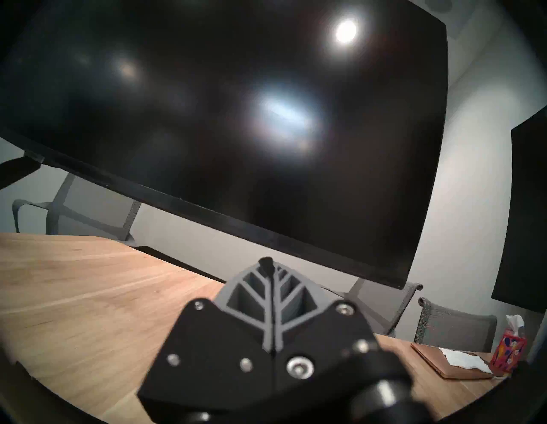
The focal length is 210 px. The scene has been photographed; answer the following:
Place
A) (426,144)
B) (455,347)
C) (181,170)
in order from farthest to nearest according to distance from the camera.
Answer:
(455,347) → (426,144) → (181,170)

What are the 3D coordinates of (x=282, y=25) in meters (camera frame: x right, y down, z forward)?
(0.012, -0.179, 0.180)

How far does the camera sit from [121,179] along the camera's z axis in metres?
0.158

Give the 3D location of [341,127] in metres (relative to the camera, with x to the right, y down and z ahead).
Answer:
(0.064, -0.073, 0.182)

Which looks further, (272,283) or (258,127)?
(258,127)

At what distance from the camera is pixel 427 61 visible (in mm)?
196

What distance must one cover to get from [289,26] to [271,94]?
8.1 cm

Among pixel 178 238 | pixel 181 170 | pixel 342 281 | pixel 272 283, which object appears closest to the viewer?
pixel 272 283

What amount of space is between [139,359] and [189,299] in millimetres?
233

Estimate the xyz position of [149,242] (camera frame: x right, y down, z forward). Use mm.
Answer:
(-1592, 454, 2615)

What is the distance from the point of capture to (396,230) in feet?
0.605

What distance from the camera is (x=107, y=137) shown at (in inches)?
6.20

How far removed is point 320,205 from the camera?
178 millimetres

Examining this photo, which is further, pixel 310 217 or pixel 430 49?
pixel 430 49

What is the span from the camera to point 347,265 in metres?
0.178

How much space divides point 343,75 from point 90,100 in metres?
0.236

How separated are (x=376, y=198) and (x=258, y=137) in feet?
0.389

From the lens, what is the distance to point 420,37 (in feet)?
0.648

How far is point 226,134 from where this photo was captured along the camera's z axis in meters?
0.170

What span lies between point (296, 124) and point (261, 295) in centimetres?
14.3

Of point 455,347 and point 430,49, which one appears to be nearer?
point 430,49

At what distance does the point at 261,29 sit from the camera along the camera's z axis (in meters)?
0.177

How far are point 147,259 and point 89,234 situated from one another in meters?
0.633
